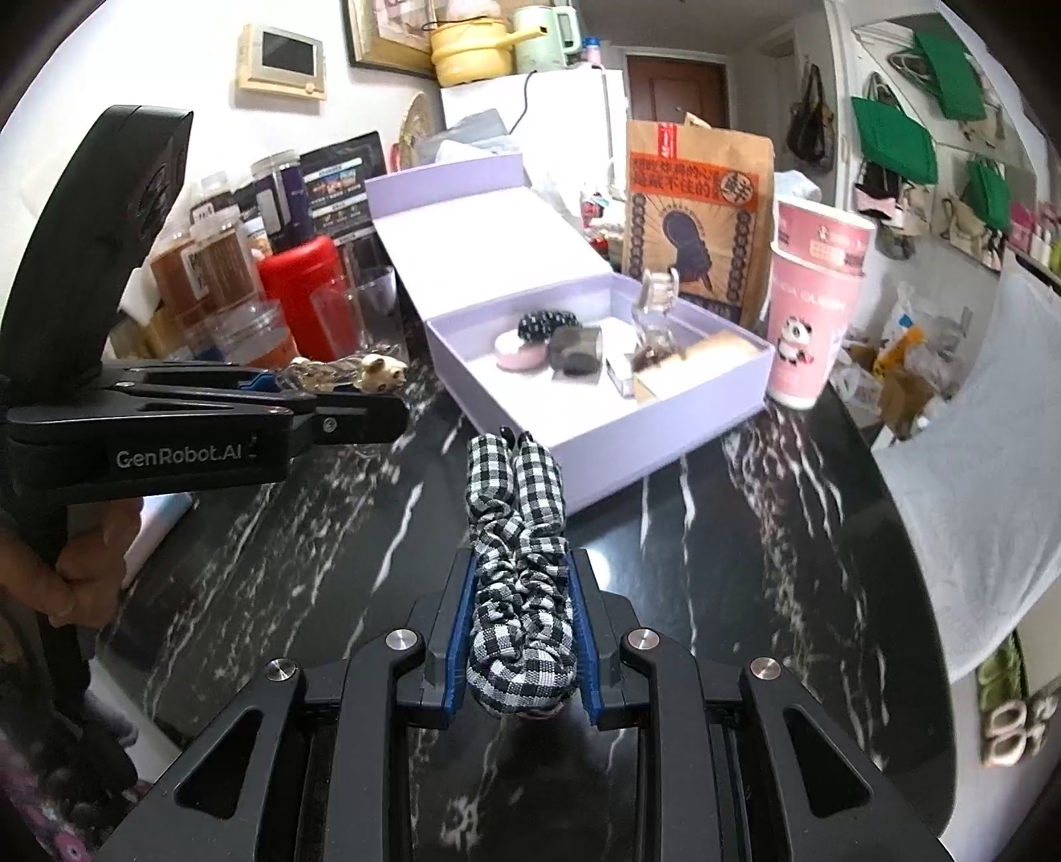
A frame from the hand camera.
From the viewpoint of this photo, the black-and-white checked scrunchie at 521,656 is 8.8 cm away.
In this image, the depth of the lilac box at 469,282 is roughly 39.2 cm.
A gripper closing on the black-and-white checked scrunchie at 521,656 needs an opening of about 2.5 cm.
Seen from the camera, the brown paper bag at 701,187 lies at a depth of 30.8 cm.
